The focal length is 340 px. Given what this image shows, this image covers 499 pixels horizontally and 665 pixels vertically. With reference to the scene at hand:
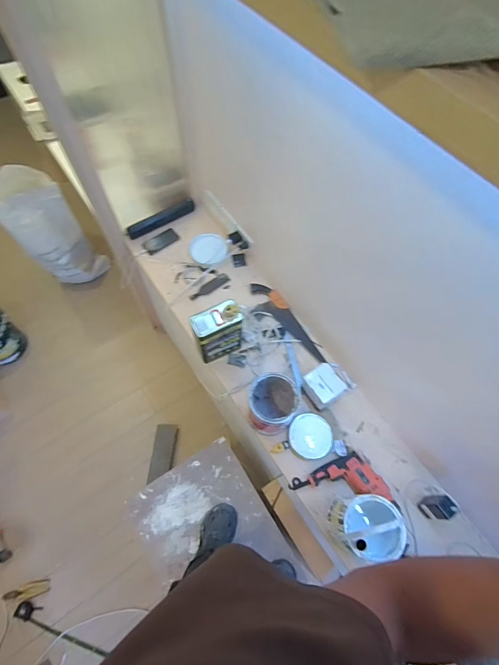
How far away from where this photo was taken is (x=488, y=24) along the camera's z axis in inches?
10.38

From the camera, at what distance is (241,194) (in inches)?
53.50

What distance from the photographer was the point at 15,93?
2.05 m

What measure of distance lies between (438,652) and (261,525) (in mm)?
1179

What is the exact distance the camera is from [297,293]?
1405 millimetres

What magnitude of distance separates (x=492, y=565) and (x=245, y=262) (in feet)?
4.60

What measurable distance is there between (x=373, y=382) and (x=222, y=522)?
2.516 feet

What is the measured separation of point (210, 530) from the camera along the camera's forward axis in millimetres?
1269

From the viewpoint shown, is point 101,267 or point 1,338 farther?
point 101,267

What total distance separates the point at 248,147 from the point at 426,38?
1041 mm

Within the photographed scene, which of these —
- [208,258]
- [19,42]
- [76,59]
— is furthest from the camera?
[208,258]

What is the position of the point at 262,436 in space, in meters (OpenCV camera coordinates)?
(0.046, 0.371, 1.210)

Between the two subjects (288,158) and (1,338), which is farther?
(1,338)

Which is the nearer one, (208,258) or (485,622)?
(485,622)

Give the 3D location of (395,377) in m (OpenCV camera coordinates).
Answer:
(0.487, 0.148, 1.133)

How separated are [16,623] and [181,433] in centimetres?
119.2

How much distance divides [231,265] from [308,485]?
943 millimetres

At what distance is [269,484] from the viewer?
1430 millimetres

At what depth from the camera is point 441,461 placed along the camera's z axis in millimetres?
1096

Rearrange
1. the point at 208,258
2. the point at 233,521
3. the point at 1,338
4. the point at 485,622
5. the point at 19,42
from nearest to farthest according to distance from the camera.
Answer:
the point at 485,622 < the point at 19,42 < the point at 233,521 < the point at 208,258 < the point at 1,338

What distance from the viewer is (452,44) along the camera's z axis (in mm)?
268

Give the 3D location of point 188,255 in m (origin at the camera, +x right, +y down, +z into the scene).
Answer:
(-0.296, -0.374, 1.644)

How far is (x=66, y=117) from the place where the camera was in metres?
1.04
